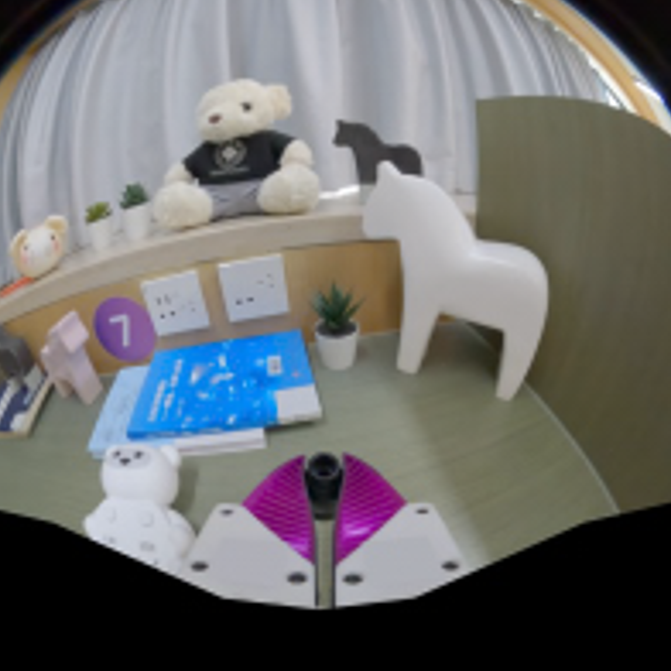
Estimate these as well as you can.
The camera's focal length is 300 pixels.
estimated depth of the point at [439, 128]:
28.8 inches
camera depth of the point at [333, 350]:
15.6 inches
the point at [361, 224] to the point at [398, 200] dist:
3.5 inches
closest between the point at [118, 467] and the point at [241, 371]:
The point at [118, 467]
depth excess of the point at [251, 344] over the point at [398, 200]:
4.5 inches
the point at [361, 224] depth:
15.2 inches
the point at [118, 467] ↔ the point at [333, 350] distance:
11.6 inches
